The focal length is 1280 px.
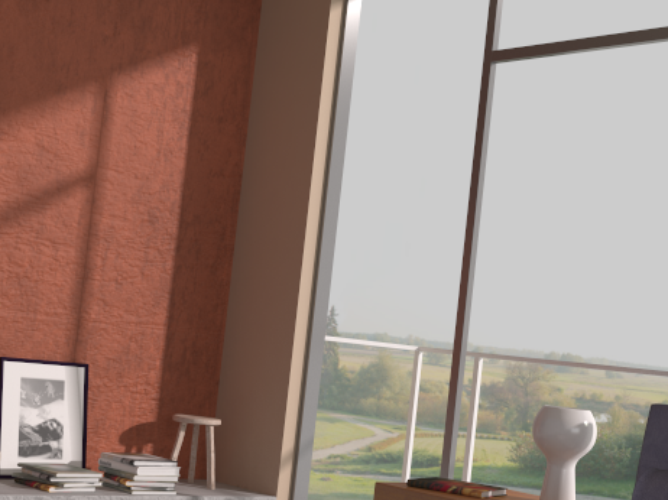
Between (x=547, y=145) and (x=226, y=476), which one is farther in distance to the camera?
(x=547, y=145)

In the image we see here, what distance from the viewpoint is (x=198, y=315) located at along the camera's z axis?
6645 millimetres

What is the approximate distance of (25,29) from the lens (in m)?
5.99

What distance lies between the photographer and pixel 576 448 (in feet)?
14.4

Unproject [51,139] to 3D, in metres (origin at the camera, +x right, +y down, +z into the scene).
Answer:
(-1.34, -0.52, 6.09)

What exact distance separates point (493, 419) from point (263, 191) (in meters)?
17.2

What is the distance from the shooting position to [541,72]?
23.7 metres

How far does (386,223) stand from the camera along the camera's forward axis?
2341 centimetres

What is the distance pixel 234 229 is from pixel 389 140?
16.9m

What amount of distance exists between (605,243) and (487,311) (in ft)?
8.18

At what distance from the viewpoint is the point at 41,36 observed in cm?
605

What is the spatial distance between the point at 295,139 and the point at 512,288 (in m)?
17.2

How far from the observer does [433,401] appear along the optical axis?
76.1 feet

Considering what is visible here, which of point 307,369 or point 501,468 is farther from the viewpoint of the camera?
point 501,468

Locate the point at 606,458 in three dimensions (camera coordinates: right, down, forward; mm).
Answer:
(4959, 3802, 23189)

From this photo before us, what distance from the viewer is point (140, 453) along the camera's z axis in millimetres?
6425

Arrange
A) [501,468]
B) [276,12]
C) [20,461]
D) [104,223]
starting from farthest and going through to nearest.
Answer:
1. [501,468]
2. [276,12]
3. [104,223]
4. [20,461]

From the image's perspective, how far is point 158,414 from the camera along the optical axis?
21.3ft

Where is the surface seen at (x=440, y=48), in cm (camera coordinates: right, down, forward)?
(195, -370, 2366)

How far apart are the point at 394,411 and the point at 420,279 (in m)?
2.44

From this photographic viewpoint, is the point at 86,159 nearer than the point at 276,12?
Yes

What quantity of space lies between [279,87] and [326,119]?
0.39 m

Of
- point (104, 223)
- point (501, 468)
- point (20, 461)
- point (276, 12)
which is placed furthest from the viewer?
point (501, 468)
